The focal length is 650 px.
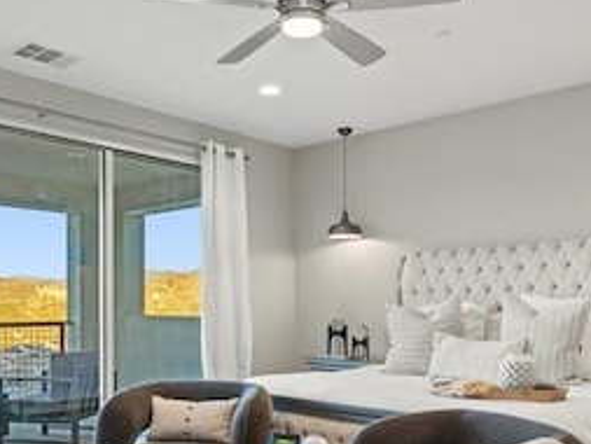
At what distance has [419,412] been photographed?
110 inches

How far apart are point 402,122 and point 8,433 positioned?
13.6ft

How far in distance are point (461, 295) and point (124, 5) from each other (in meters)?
3.28

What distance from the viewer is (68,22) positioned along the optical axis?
12.8 ft

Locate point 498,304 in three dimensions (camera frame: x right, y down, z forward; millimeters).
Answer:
(1552, 661, 4975)

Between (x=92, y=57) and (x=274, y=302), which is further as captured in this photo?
(x=274, y=302)

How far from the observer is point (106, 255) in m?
5.16

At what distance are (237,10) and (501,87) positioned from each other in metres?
2.27

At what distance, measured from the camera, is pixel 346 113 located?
567cm

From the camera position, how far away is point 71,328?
4892mm

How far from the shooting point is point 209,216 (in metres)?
5.79

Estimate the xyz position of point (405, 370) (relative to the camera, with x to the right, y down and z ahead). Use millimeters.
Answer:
(772, 1063, 4492)

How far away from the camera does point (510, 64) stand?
4594mm

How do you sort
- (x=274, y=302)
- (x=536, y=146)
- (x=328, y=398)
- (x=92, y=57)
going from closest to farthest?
(x=328, y=398)
(x=92, y=57)
(x=536, y=146)
(x=274, y=302)

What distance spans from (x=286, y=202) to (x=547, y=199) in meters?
2.63

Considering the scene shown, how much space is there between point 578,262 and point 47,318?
3.92 meters

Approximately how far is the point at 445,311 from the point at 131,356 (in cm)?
255

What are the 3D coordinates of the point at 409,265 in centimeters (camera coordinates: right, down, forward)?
(100, 41, 570)

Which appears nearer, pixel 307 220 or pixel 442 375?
pixel 442 375

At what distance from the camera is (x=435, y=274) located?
549cm

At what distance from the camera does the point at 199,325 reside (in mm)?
5715

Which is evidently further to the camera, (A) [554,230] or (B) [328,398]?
(A) [554,230]

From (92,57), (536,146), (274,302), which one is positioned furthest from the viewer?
(274,302)
